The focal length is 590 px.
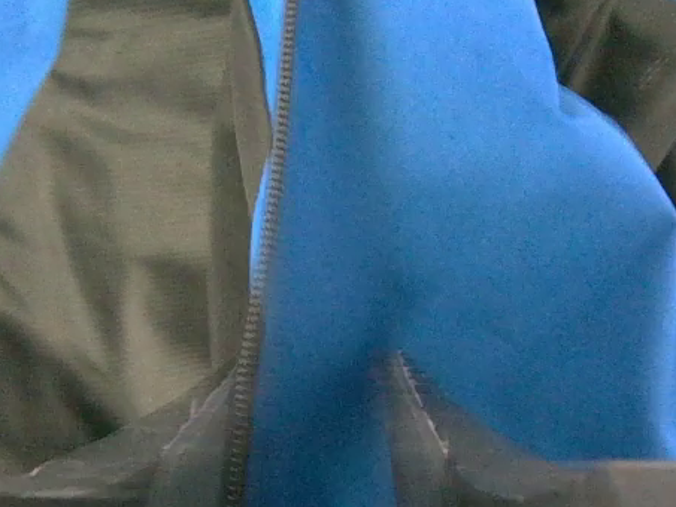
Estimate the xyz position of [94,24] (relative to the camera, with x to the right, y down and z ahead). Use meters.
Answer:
(-0.101, -0.095, 0.250)

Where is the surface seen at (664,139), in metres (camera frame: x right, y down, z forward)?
(0.122, -0.042, 0.220)

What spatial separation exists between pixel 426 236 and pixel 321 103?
0.039 meters

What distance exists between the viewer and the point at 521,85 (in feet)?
0.481

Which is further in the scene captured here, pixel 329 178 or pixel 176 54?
pixel 176 54

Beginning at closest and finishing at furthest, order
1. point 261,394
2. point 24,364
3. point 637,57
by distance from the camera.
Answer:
point 261,394 < point 637,57 < point 24,364

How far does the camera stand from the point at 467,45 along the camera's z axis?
145mm

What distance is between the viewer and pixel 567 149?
0.475ft

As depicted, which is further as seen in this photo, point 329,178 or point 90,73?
point 90,73

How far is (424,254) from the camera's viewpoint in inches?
5.55

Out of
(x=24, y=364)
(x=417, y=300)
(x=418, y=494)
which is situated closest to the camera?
(x=418, y=494)

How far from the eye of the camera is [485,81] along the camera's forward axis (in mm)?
145

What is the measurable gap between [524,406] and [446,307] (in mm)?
31

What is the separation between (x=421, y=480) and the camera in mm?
81

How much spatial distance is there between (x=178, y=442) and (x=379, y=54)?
0.324ft

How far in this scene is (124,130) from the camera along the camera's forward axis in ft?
0.818

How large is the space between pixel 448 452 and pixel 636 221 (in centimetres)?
9.4

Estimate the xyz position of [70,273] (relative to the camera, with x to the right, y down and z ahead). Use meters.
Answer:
(-0.114, 0.009, 0.251)

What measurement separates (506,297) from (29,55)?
0.228 m

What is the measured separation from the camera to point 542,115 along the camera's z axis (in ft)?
0.478

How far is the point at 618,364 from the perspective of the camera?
143mm

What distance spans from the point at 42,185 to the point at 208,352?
0.106 metres
